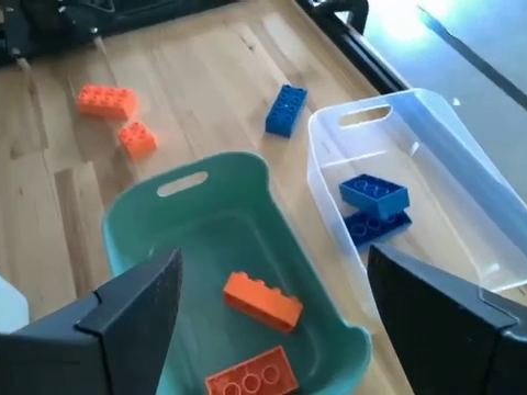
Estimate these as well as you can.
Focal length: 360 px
**Listing them right to left as the camera sees them, which should I name first, the blue brick near column 371, row 229 or the blue block near column 288, row 104?**
The blue brick.

**If the orange studded block near column 261, row 301 tows the blue brick near column 371, row 229 behind it, which way is the pair heading in the image, left or right?**
Left.

**Which of the blue block near column 288, row 104 or the orange studded block near column 261, row 301 has the larger y coordinate if y increases upward in the image?**
The blue block.

**A robot must accept the correct claim about distance to the camera. Which does it accept: the blue block near column 288, row 104 is nearer or the orange studded block near column 261, row 301 is nearer?**
The orange studded block is nearer.

**After applying np.flipud to the image, which would appear higher, the blue block near column 288, row 104 or the blue brick near column 371, row 229?**
The blue brick.

